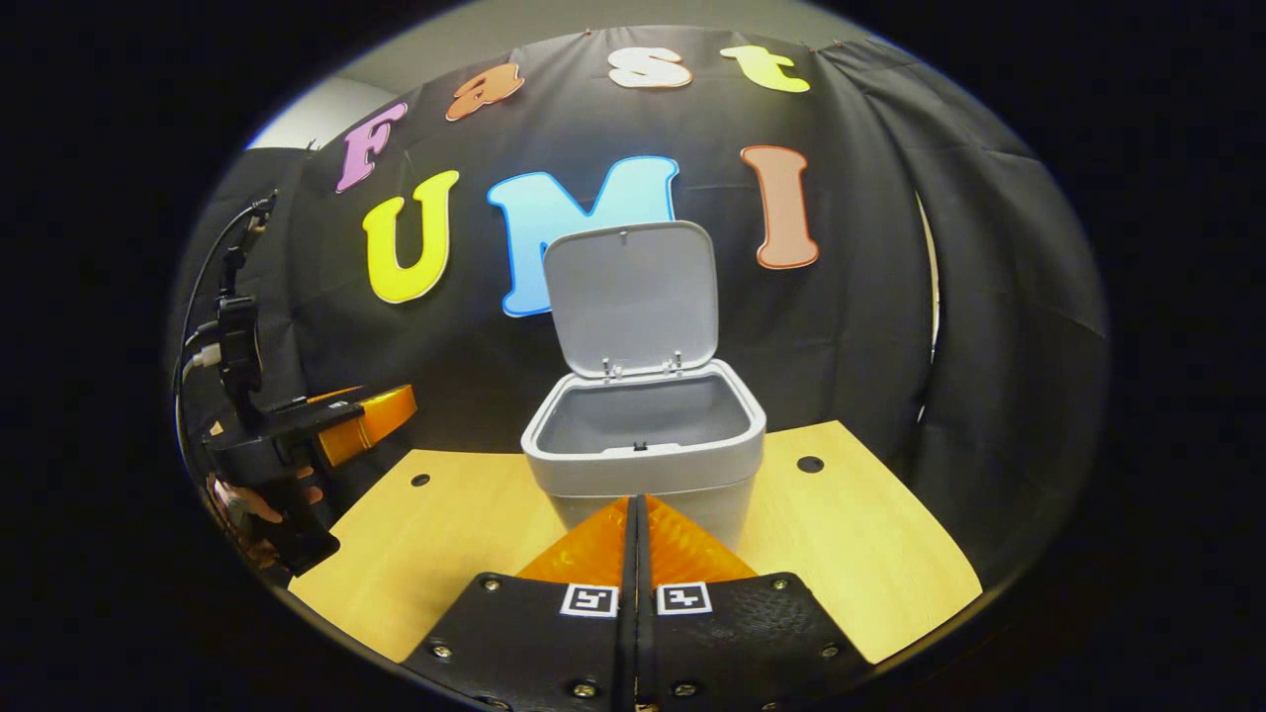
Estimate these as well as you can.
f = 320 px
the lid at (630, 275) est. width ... 19 cm
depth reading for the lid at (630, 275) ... 32 cm
